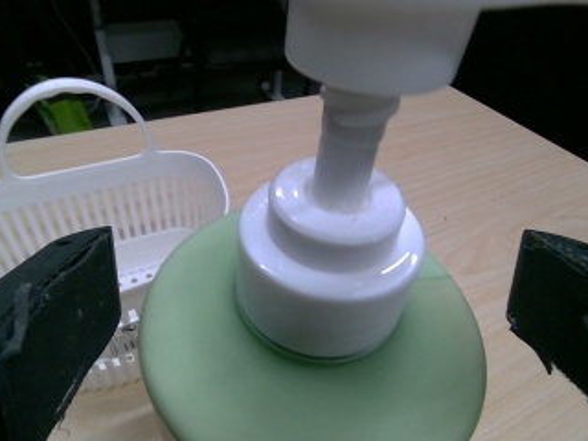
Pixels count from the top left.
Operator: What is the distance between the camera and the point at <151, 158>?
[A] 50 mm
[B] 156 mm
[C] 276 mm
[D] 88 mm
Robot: [C] 276 mm
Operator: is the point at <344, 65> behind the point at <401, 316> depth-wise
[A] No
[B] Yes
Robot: [A] No
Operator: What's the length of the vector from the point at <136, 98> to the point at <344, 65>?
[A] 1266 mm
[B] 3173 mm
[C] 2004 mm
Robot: [C] 2004 mm
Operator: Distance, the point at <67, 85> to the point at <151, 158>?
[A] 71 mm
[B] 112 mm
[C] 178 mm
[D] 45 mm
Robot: [A] 71 mm
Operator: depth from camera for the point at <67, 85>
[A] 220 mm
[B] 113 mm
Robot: [A] 220 mm
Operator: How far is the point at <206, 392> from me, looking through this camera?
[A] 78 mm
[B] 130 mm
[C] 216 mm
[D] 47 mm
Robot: [A] 78 mm
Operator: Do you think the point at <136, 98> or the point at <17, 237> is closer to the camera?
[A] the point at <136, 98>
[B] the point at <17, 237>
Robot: [B] the point at <17, 237>
